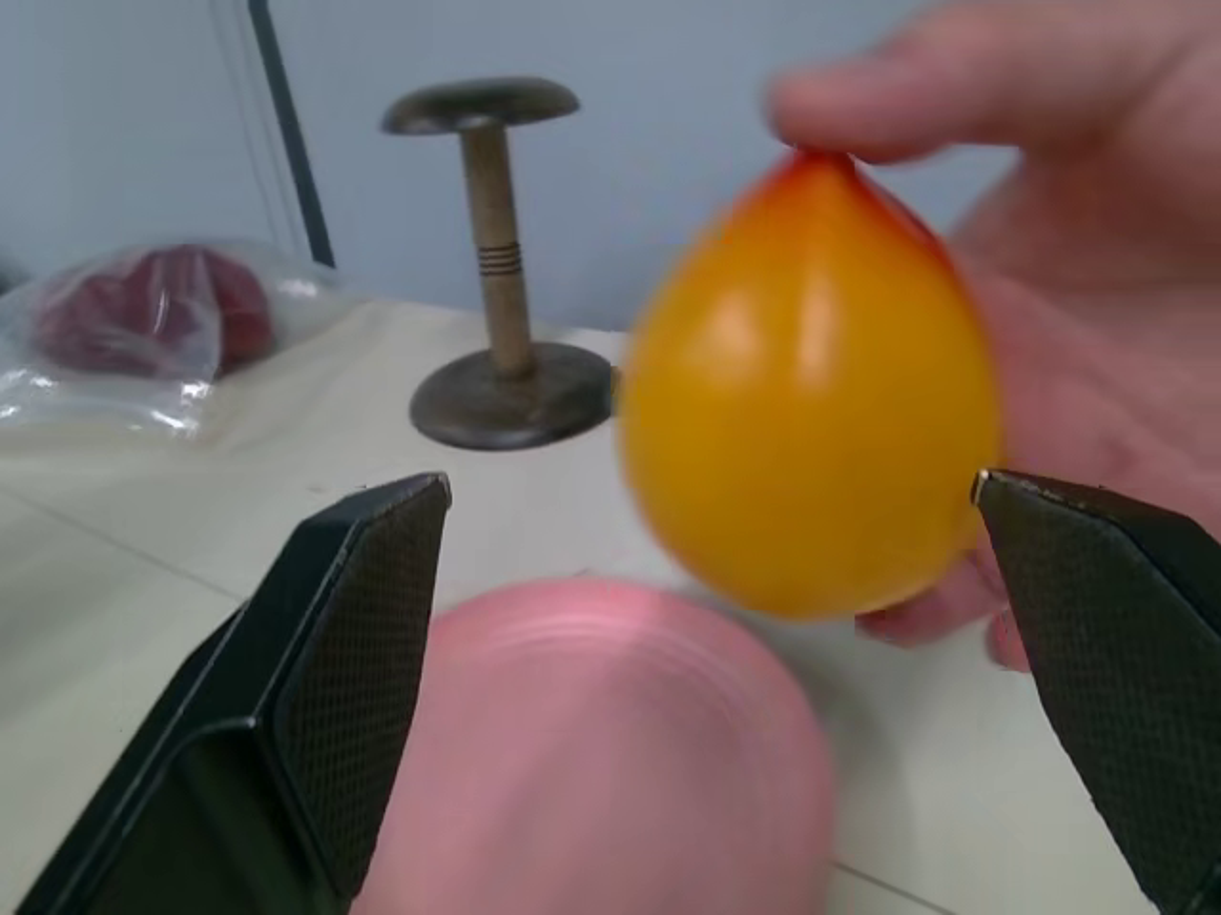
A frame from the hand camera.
Does the fruit have a width larger than 3 cm? -> yes
